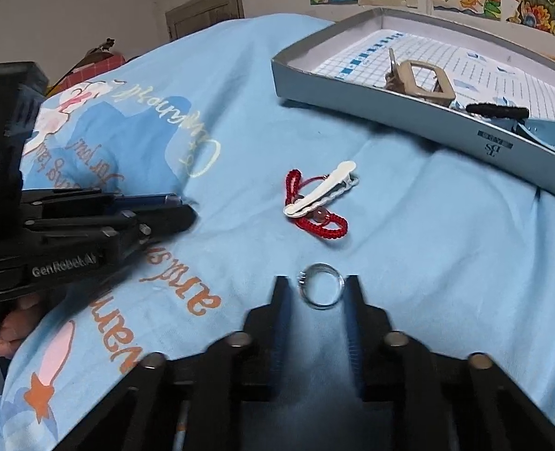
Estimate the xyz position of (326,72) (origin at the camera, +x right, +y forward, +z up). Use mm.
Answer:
(44, 243, 147)

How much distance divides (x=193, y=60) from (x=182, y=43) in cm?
15.4

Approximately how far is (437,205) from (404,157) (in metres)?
0.050

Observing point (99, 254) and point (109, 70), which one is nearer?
point (99, 254)

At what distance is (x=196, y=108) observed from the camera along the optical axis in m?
0.240

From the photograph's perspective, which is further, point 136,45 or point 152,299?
point 136,45

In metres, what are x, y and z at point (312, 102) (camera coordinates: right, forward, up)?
(0.026, 0.210, 0.097)

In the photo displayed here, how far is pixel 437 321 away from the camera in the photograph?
9.0 centimetres

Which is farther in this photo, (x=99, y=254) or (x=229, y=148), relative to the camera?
(x=229, y=148)

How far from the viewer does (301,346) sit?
0.333ft

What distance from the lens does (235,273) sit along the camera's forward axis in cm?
13.2

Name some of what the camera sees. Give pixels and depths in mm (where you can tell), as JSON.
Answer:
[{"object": "white hair clip", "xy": [322, 187], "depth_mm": 156}, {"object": "grey box lid tray", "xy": [450, 132], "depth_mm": 147}, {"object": "small silver ring", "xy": [321, 285]}, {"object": "red cord bracelet", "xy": [320, 220]}]

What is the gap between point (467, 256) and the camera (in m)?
0.107

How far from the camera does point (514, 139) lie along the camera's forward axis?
11.7 centimetres

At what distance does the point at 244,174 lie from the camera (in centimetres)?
18.4

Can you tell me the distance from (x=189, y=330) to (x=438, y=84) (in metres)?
0.218

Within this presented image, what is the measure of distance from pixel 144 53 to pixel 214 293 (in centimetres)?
248.4

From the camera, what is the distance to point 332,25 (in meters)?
0.254
